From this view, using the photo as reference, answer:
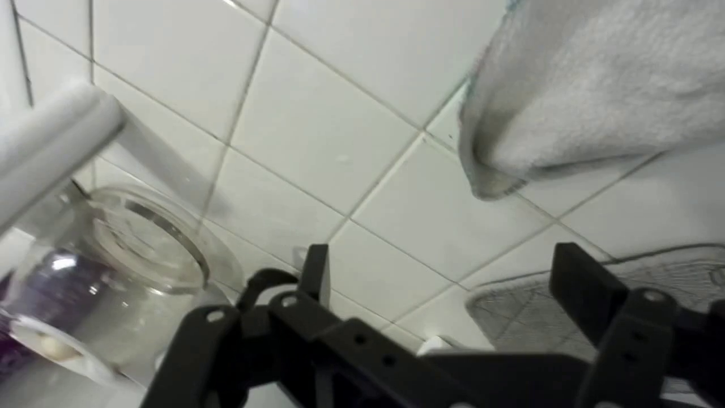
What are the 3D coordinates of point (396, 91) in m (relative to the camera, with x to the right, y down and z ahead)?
(0.019, -0.070, 0.253)

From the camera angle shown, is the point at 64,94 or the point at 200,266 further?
the point at 200,266

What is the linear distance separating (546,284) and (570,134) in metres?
0.154

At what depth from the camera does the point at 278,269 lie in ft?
1.425

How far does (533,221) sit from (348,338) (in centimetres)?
23.4

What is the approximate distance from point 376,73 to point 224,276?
1.076ft

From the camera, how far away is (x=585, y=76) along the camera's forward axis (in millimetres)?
200

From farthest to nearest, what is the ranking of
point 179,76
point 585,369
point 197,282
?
point 197,282
point 179,76
point 585,369

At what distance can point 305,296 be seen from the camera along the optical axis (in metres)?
0.118

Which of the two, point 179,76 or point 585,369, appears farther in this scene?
point 179,76

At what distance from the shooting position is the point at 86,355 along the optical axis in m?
0.342

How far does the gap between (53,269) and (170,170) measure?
5.73 inches

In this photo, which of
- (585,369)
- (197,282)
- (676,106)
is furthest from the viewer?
(197,282)

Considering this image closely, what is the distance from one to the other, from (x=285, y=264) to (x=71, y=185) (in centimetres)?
22.7

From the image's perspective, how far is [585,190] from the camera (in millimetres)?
261

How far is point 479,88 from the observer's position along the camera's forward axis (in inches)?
8.86

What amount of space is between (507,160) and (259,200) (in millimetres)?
223

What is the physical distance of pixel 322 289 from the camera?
0.425 ft

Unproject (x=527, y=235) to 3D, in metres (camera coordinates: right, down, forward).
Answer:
(0.117, 0.021, 0.301)

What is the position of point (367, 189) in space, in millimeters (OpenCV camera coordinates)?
(2, -13, 319)

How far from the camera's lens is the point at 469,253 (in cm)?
33.4

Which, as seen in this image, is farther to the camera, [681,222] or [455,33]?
[681,222]

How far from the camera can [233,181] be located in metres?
0.358
